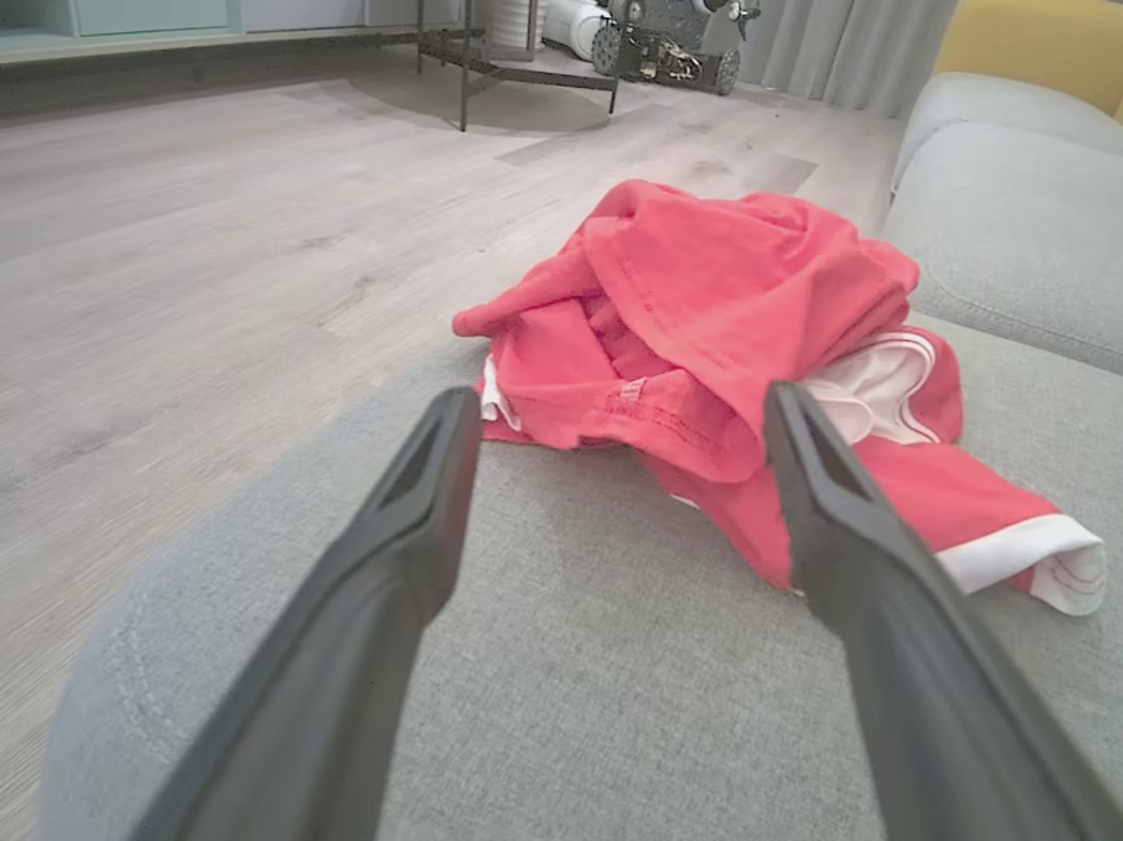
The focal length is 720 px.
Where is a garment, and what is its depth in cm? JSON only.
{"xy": [698, 301], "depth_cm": 30.3}
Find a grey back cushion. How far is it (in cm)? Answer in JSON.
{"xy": [1090, 257], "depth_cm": 72.6}
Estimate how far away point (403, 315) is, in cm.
113.5
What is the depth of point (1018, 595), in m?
0.27
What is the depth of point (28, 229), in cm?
118.0
